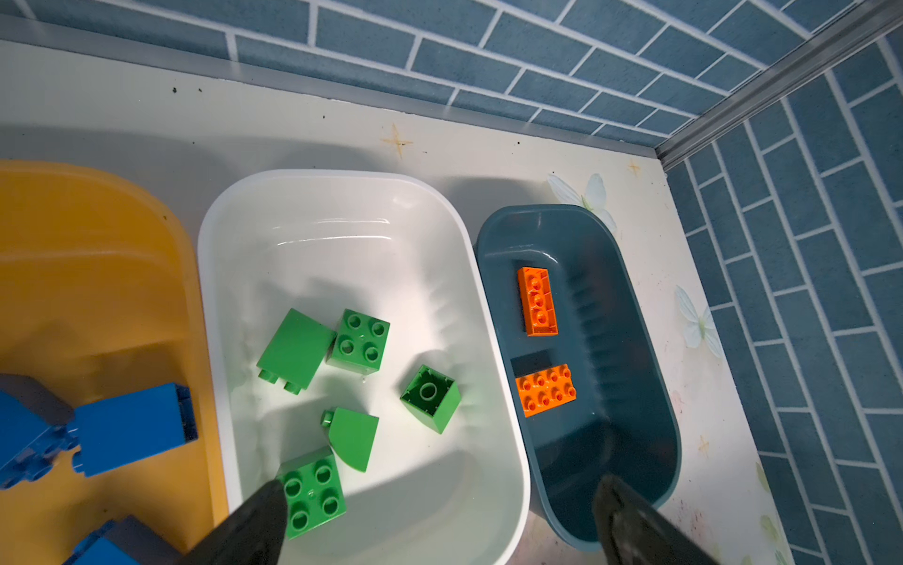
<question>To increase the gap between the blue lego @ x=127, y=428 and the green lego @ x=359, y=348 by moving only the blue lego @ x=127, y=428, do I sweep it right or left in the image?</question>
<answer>Left</answer>
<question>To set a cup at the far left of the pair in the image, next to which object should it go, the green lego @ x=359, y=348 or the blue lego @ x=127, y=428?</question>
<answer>The blue lego</answer>
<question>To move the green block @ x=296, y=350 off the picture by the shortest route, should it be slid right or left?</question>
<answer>Left</answer>
